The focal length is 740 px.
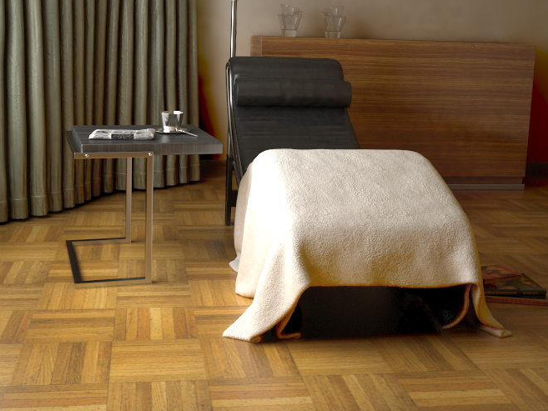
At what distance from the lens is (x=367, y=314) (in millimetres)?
2541

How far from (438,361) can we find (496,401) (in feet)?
0.80

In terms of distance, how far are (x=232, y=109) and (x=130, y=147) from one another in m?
1.02

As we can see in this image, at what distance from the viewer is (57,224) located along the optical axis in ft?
11.3

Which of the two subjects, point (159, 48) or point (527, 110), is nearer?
point (159, 48)

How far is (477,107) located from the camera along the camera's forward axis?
4462 mm

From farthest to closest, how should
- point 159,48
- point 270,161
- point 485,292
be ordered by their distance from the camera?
1. point 159,48
2. point 485,292
3. point 270,161

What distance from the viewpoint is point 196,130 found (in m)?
3.00

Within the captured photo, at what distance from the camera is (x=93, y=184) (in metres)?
3.93

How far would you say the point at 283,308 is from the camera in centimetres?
223

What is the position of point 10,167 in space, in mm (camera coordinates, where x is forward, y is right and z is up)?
(3392, -1233, 174)

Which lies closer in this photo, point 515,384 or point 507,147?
point 515,384

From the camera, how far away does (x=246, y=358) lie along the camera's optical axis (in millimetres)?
2174

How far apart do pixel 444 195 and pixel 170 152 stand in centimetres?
97

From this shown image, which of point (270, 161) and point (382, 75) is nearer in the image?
point (270, 161)

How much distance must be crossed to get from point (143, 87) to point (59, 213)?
2.84ft

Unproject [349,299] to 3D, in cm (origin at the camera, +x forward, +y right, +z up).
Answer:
(267, 26, -33)

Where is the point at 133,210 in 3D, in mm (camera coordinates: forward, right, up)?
(3761, -722, -25)

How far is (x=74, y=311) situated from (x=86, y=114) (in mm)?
1563

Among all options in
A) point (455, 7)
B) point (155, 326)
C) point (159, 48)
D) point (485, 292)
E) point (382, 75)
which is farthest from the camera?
point (455, 7)

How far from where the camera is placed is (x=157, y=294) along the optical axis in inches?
103

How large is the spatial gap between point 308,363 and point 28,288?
42.6 inches

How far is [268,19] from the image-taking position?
4543 mm
